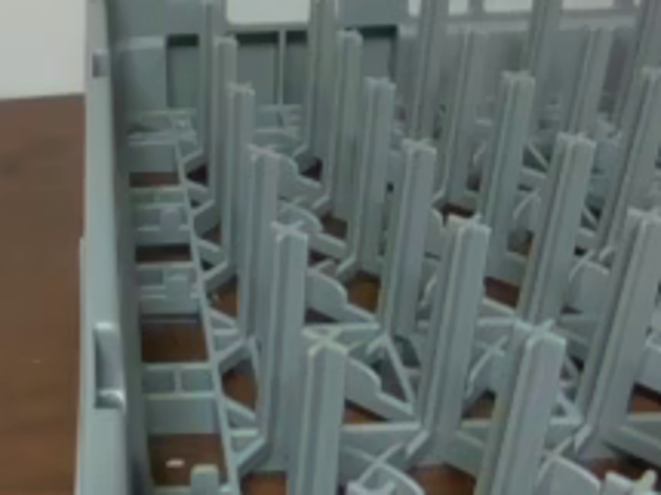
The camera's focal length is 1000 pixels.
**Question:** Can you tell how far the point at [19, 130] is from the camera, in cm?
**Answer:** The point at [19, 130] sits about 55.9 centimeters away.

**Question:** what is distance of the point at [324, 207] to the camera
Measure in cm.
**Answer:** 47.1 centimeters from the camera.

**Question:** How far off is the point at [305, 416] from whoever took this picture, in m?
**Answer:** 0.281 meters, roughly.

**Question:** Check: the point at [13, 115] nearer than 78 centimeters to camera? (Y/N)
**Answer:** Y

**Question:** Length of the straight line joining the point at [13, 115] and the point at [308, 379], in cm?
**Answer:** The distance is about 36.8 centimeters.

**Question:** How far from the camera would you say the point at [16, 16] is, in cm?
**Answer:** About 56.7 centimeters from the camera.

